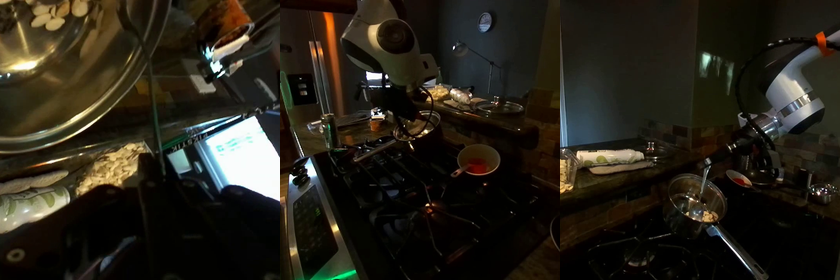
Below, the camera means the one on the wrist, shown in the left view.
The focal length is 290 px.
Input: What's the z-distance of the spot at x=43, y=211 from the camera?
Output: 43.1 centimetres
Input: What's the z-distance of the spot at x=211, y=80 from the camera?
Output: 98.1 centimetres
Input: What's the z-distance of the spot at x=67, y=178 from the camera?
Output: 50.5 centimetres
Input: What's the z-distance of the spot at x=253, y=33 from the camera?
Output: 73.0 centimetres
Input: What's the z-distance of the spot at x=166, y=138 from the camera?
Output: 69.6 centimetres
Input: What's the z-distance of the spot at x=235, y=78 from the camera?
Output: 106.9 centimetres
